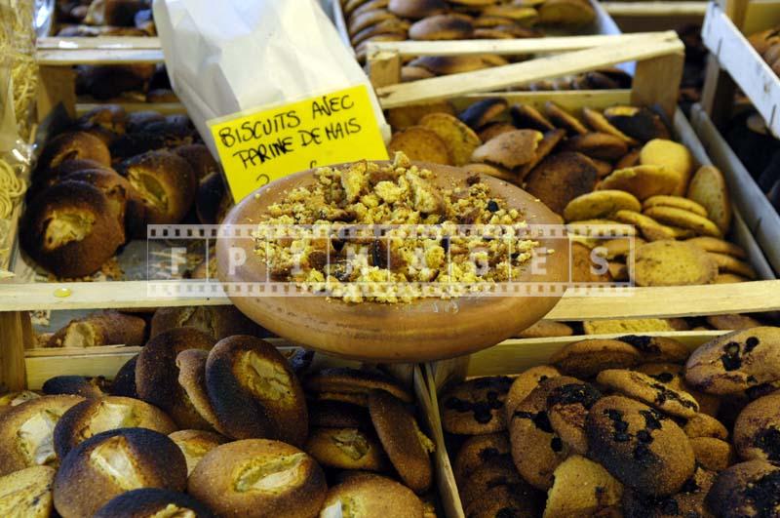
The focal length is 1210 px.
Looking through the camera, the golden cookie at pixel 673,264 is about 982 mm away.
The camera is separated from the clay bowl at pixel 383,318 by 702 mm.
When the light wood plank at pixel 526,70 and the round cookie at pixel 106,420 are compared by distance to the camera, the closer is the round cookie.
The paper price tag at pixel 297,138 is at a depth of 996 mm.
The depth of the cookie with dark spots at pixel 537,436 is 787 mm.
